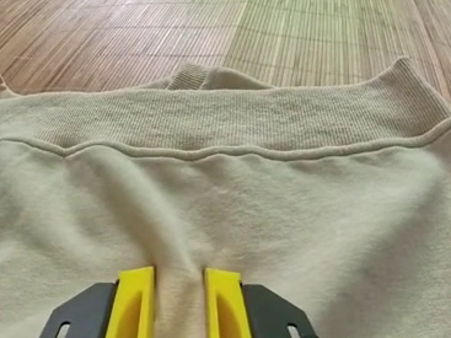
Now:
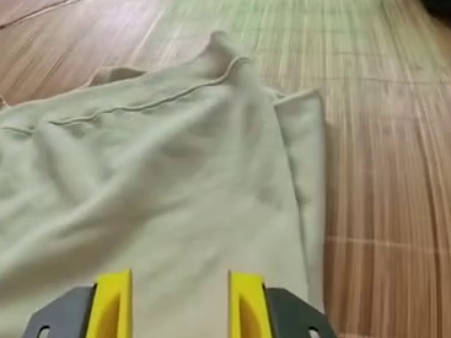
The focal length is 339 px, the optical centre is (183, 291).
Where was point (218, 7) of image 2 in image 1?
[331, 8]
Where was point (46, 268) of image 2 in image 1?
out of view
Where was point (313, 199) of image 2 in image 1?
out of view
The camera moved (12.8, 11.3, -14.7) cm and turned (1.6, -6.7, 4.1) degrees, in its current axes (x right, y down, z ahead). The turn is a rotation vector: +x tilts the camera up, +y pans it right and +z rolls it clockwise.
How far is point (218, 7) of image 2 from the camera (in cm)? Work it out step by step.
In image 1: (331, 8)
Lens distortion: too large to triangulate
Estimated depth ≈ 42.9 cm
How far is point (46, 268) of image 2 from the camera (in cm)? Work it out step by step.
In image 1: out of view, so can't triangulate
Estimated depth ≈ 24.8 cm
